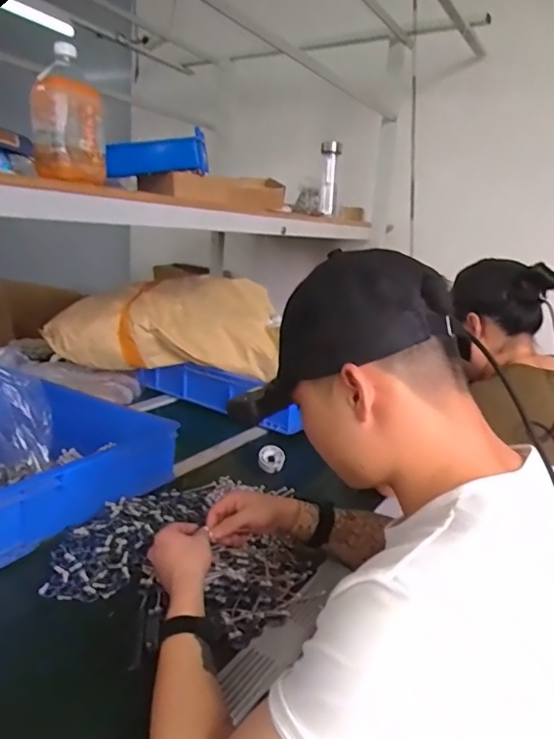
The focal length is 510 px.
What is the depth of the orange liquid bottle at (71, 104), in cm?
78.2
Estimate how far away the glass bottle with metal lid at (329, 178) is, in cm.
151.6
